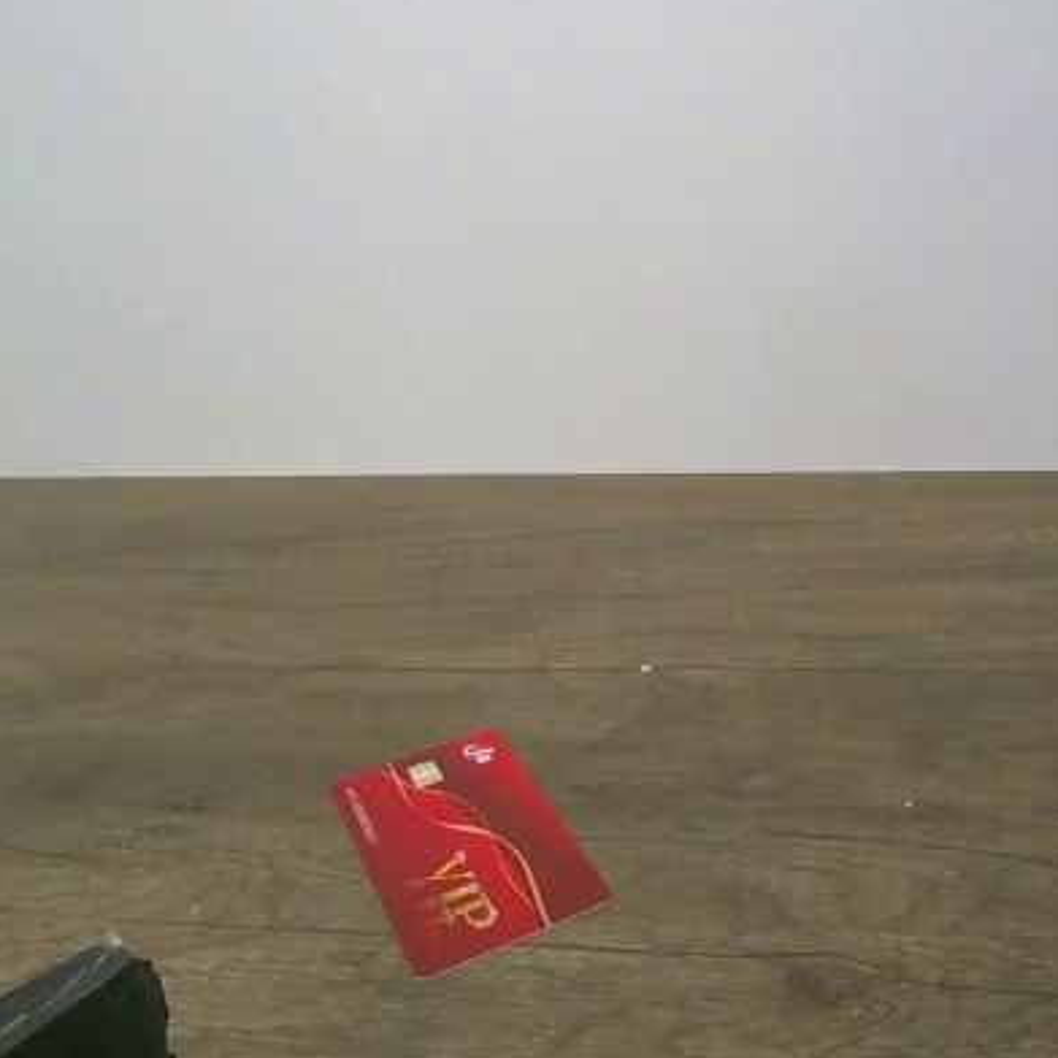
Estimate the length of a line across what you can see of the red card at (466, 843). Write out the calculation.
True size ≈ 5.4 cm
Edges: (373, 885), (551, 806)
Apparent size = √((551 - 373)² + (885 - 806)²) = 195 px
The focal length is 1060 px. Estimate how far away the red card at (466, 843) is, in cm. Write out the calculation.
Depth = focal length · true size / apparent size = 1060 · 5.4 / 195 = 29.4 cm
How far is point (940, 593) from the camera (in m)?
0.402
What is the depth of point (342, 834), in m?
0.299
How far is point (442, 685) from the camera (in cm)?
36.2
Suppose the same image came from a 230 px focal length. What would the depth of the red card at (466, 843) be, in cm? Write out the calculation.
Depth = focal length · true size / apparent size = 230 · 5.4 / 195 = 6.4 cm
